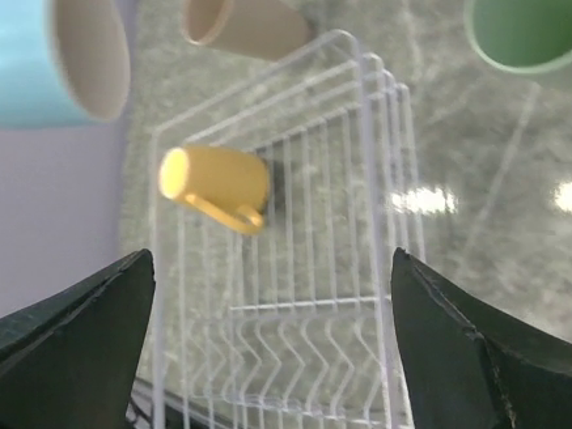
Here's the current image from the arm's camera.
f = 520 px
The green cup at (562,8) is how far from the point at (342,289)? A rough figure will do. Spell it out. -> twelve inches
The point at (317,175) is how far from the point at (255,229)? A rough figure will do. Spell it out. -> four inches
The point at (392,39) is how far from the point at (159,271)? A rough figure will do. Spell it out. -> nineteen inches
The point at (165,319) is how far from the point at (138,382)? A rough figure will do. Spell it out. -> five inches
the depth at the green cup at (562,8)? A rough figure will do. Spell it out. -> fourteen inches
